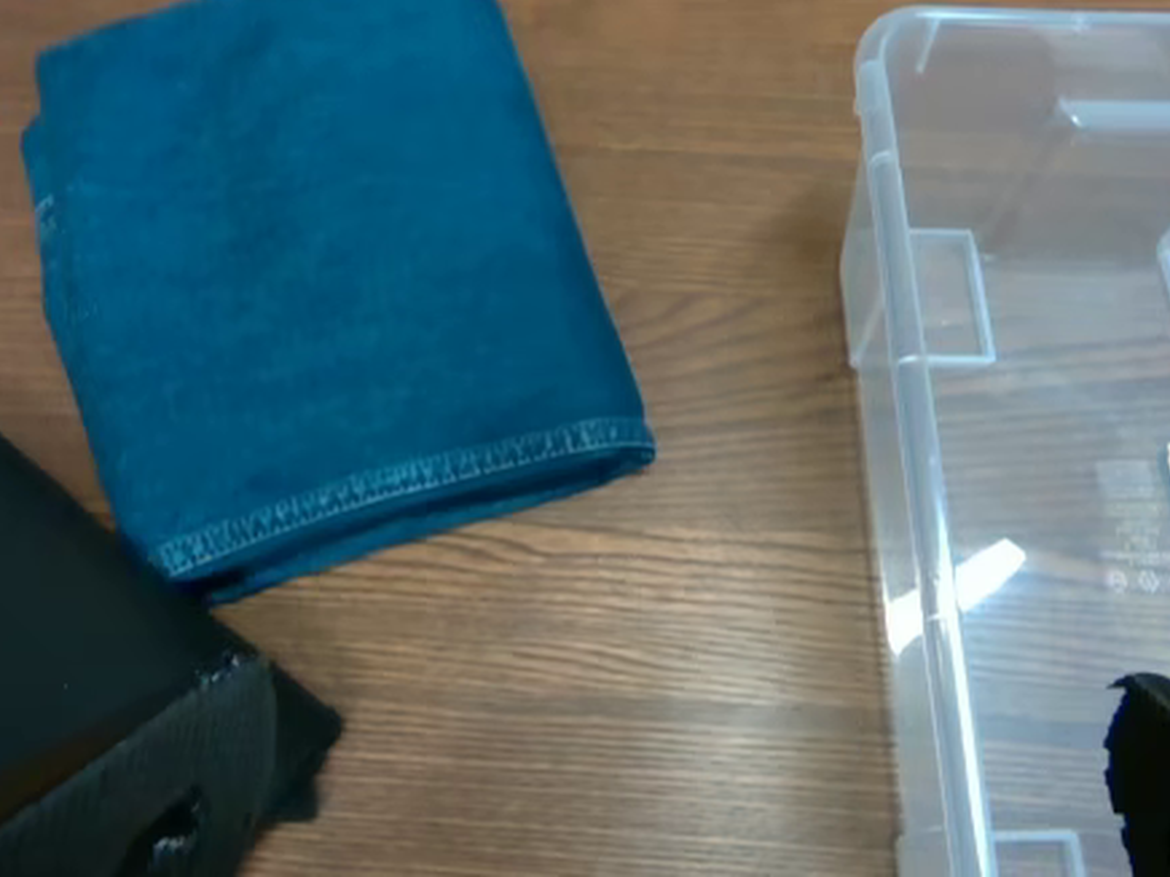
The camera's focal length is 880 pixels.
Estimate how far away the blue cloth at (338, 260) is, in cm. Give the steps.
True size ≈ 22.5 cm
Opposite edges: (59, 352), (561, 187)
Size in pixels = √((561 − 59)² + (352 − 187)²) = 528 px
Depth = focal length × true size ÷ size in pixels = 880 × 22.5 ÷ 528 = 37.5 cm
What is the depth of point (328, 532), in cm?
35.0
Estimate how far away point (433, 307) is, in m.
0.36
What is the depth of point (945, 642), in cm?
23.9
